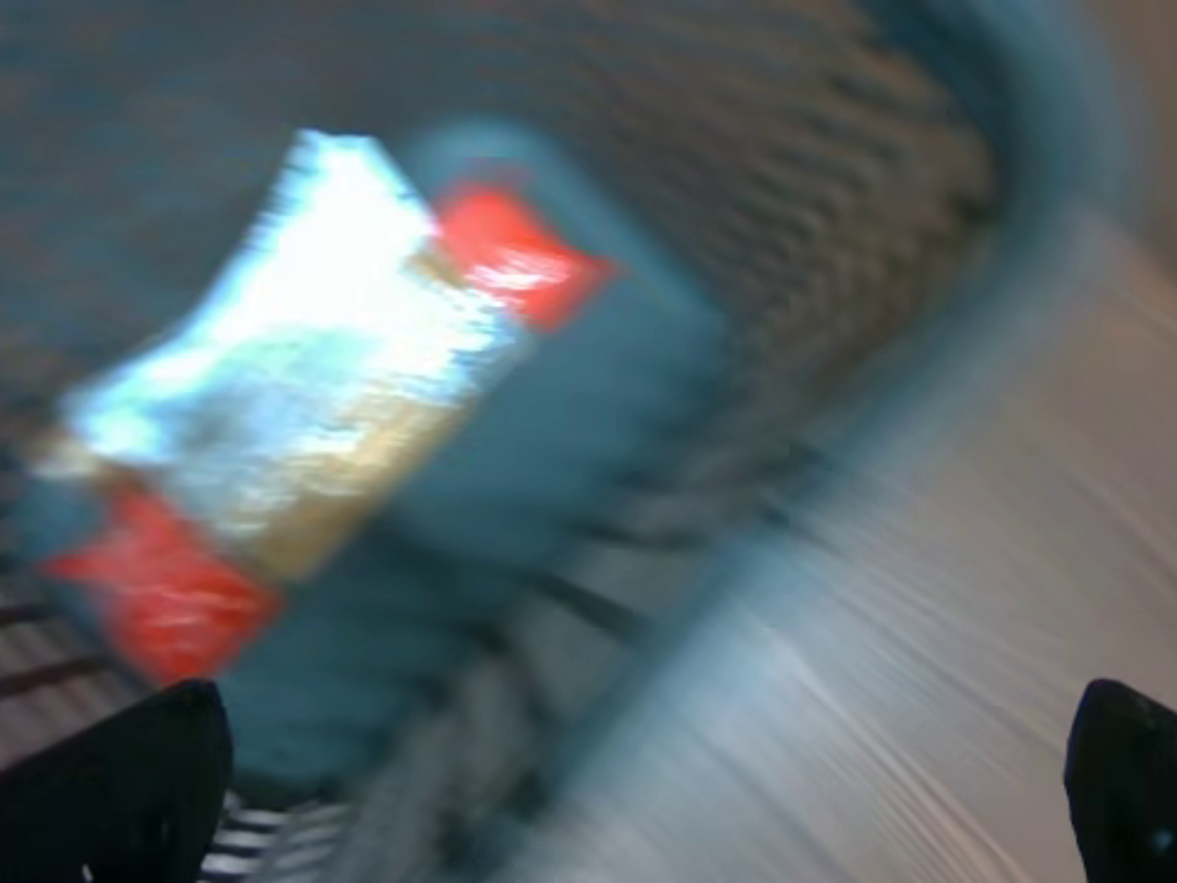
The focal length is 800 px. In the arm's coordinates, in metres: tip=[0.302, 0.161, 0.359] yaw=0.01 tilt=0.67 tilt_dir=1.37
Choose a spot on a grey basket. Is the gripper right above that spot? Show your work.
Grey basket: pixel (842, 145)
Spot straight below the gripper: (532, 634)
Gap right in the picture ≈ 0.110 m
Gap up in the picture ≈ 0.190 m
Picture right, in the arm's axes = (cos(yaw), sin(yaw)) = (cos(0.01), sin(0.01)) = (1.000, 0.010)
Picture up, in the arm's axes = (-sin(yaw), cos(yaw)) = (-0.010, 1.000)
Move = gap right × picture right + gap up × picture up = 0.110 × (1.000, 0.010) + 0.190 × (-0.010, 1.000) = (0.108, 0.191) m
New position = tip + move = (0.302, 0.161) + (0.108, 0.191) = (0.410, 0.352) m
Length of the move = √(0.108² + 0.191²) = 0.219 m
Lined up (within 0.02 m)? 0.219 ≥ 0.02, so no
